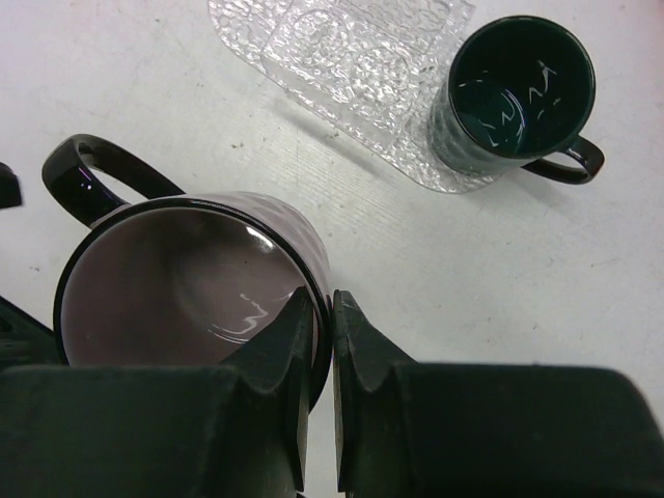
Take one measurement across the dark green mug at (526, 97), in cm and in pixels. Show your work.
Physical span ≈ 9.1 cm
Edges: (440, 90), (593, 103)
Span in the image = √((593 - 440)² + (103 - 90)²) = 154 px
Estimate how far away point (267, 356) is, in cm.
8.4
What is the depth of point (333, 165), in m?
0.34
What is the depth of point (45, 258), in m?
0.34
